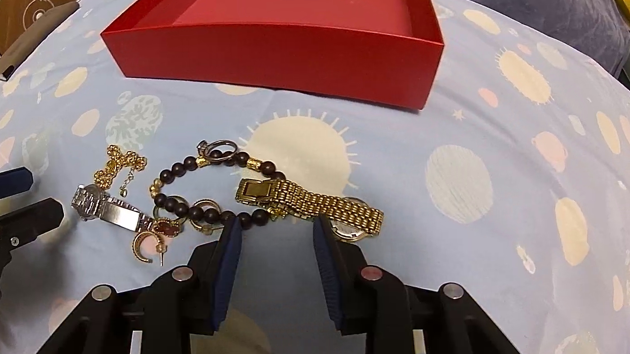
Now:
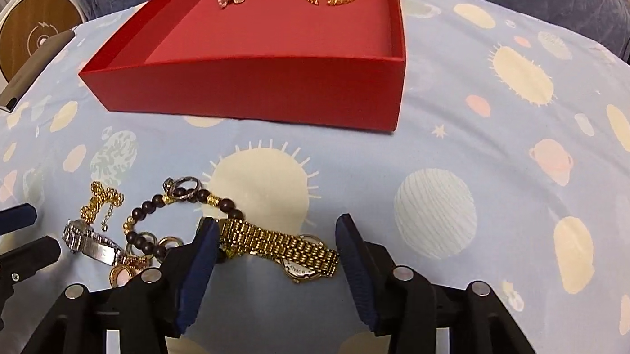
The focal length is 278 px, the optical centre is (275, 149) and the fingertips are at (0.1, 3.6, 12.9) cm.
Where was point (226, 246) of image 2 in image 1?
[271, 207]
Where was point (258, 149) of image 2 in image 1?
[296, 117]
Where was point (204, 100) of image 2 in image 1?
[236, 67]
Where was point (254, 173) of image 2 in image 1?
[294, 138]
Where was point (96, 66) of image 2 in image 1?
[120, 26]
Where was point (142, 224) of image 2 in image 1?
[170, 188]
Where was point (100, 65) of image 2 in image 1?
[124, 26]
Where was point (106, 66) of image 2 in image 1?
[131, 26]
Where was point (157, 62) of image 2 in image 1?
[189, 24]
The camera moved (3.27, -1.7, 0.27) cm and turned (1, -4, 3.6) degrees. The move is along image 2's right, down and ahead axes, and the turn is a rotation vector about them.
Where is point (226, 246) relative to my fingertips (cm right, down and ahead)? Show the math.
In image 1: (271, 207)
Lens distortion: small
Corrected for the turn = (271, 207) rotated by (-1, 4, -3.6) degrees = (294, 212)
Disparity in x = 294 - 226 = 68 px
Pixels from centre = 294 - 275 = 19 px
Depth = (focal length × move right - pixels from centre × move ahead) / disparity = (278 × 3.27 - 19 × 0.27) / 68 = (909.06 - 5.13) / 68 = 903.93 / 68 = 13.3 cm
Right of the camera ≈ -2.5 cm
Down from the camera ≈ 4.9 cm
From the fingertips = (right, down, depth) - fingertips = (-2.5, 4.9, 13.3) - (0.1, 3.6, 12.9) = (-2.6, 1.3, 0.4) cm
Would closing now pinch that exact spot? maybe
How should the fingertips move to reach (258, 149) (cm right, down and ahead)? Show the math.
In image 1: (296, 117)
Lens distortion: small
Corrected for the turn = (296, 117) rotated by (-1, 4, -3.6) degrees = (314, 120)
Disparity in x = 314 - 258 = 56 px
Pixels from centre = 314 - 275 = 39 px
Depth = (focal length × move right - pixels from centre × move ahead) / disparity = (278 × 3.27 - 39 × 0.27) / 56 = (909.06 - 10.53) / 56 = 898.53 / 56 = 16.0 cm
Right of the camera = (x - centre x) × depth / focal length = (258 - 275) × 16.0 / 278 = -1.0 cm
Down from the camera = (y - centre y) × depth / focal length = (149 - 149) × 16.0 / 278 = 0.0 cm
From the fingertips = (right, down, depth) - fingertips = (-1.0, 0.0, 16.0) - (0.1, 3.6, 12.9) = (-1.1, -3.6, 3.1) cm
Would closing now pinch that exact spot? no
